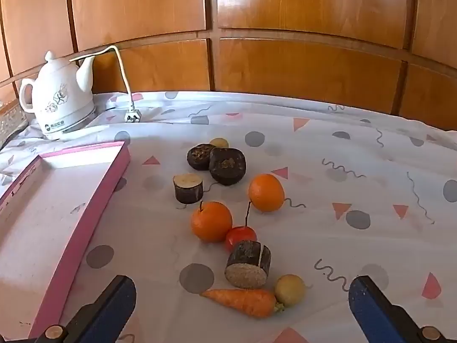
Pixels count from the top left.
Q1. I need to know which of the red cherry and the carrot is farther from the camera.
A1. red cherry

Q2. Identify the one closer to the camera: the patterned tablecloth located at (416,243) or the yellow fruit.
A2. yellow fruit

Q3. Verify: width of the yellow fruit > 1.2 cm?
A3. yes

